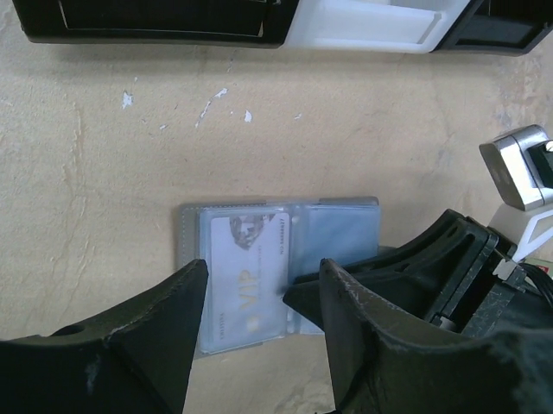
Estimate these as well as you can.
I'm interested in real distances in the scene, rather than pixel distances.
[INFO] distance between the spot at (x=89, y=269) and the spot at (x=518, y=265): 24 centimetres
[INFO] the spot at (x=518, y=265) z-depth: 18 centimetres
[INFO] range to the spot at (x=433, y=269): 19 centimetres
[INFO] the spot at (x=289, y=65) → the spot at (x=271, y=303) length: 16 centimetres
